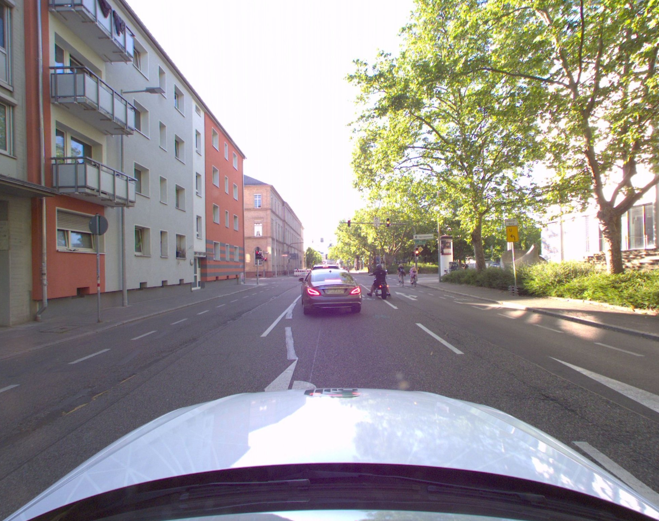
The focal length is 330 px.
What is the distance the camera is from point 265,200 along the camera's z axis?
48.7 meters

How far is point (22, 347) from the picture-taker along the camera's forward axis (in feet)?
22.6

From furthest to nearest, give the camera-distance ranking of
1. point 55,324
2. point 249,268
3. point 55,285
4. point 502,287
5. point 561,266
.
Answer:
point 249,268 > point 502,287 > point 561,266 > point 55,285 > point 55,324

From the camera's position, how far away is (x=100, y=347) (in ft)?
22.5

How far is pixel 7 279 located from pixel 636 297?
1761 cm

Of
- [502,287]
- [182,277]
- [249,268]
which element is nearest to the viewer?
[502,287]

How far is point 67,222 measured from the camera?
36.0 feet

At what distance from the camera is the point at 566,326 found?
8.08m

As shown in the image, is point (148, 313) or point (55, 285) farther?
point (148, 313)

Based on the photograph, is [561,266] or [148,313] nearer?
[148,313]

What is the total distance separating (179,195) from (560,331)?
19.0 metres

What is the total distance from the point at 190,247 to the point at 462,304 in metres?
15.3

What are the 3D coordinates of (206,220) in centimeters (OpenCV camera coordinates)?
(-844, -274, 2240)

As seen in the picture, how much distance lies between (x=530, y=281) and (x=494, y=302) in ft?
7.64

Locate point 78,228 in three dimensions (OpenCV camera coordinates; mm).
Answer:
(-8776, -1084, 11354)

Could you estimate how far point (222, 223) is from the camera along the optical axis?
84.4 ft

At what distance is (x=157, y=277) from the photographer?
52.0ft

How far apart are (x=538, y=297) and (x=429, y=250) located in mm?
51784

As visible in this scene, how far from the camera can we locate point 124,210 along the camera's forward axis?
1329 centimetres

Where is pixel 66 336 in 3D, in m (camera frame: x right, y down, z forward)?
(-6.51, 1.86, 8.01)

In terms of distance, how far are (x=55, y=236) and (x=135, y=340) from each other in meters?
5.51

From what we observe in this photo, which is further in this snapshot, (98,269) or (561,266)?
(561,266)

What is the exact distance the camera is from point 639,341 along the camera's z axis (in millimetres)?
6602
